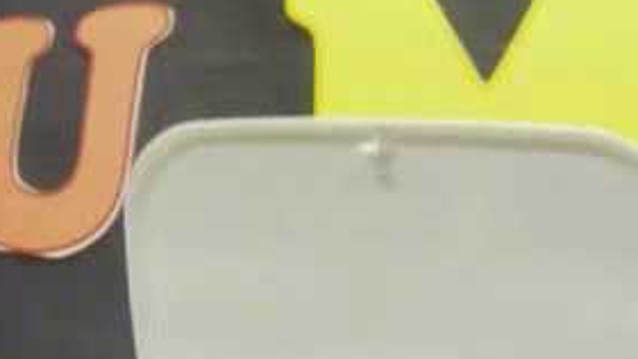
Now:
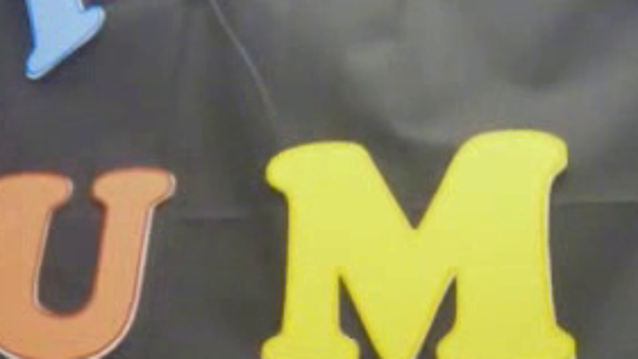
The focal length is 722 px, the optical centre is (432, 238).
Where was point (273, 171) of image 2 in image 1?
[295, 0]
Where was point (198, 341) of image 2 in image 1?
hidden
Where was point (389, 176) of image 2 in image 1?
[450, 7]
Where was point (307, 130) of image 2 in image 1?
out of view
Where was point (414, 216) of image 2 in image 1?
[484, 63]
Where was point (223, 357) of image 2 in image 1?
hidden
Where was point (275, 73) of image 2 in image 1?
out of view
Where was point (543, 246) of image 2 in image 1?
out of view
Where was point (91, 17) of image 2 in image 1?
out of view
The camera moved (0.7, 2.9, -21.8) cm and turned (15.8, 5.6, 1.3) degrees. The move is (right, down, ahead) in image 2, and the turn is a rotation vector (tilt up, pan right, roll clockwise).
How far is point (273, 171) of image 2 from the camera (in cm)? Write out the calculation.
Match in image 1: (295, 0)
Lens distortion: too large to triangulate
Depth by eye ≈ 84.8 cm
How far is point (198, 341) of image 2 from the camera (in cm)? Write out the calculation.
Match in image 1: hidden, so can't triangulate
Depth by eye ≈ 81.7 cm
